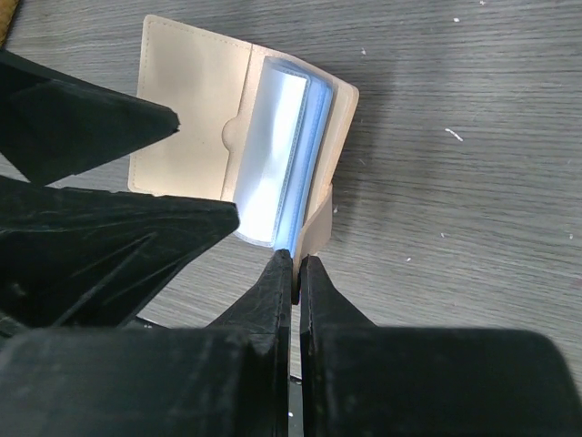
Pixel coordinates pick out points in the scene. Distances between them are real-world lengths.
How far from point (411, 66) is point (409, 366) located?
186 millimetres

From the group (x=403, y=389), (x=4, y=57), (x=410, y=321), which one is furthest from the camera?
(x=410, y=321)

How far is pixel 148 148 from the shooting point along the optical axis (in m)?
0.23

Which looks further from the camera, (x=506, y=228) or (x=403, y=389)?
(x=506, y=228)

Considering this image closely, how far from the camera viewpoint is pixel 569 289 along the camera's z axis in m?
0.18

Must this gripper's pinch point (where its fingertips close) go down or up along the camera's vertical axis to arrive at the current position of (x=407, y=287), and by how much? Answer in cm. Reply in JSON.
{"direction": "down", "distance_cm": 2.2}

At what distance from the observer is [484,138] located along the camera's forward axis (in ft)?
0.59

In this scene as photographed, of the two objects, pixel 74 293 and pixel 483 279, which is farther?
pixel 483 279

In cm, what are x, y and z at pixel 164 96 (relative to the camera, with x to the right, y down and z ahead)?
(-7.0, -6.8, 22.1)

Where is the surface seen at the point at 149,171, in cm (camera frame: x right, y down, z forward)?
(-8.5, -2.8, 24.1)

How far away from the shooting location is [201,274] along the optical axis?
0.988 feet

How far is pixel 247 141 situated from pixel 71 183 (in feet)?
0.76

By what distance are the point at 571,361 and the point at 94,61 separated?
0.36 m

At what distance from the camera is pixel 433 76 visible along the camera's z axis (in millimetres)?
185

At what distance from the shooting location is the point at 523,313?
0.633 ft

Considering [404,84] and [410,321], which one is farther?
[410,321]

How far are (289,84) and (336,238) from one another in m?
0.10

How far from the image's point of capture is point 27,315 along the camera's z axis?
123 millimetres

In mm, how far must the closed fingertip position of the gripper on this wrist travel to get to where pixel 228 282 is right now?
150

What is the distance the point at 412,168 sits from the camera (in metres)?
0.20

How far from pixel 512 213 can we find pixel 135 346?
0.630ft

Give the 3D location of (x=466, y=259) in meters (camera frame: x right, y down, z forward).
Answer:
(0.091, 0.021, 0.200)

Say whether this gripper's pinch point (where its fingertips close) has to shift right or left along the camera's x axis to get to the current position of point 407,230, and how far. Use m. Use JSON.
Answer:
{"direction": "right", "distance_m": 0.061}

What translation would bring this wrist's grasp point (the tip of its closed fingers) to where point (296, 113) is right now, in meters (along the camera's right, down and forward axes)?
(0.000, -0.064, 0.025)

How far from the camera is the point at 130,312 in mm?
152

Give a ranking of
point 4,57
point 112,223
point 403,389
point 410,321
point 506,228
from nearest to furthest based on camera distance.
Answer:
point 403,389 < point 112,223 < point 4,57 < point 506,228 < point 410,321

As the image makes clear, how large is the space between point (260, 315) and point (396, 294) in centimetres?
15.5
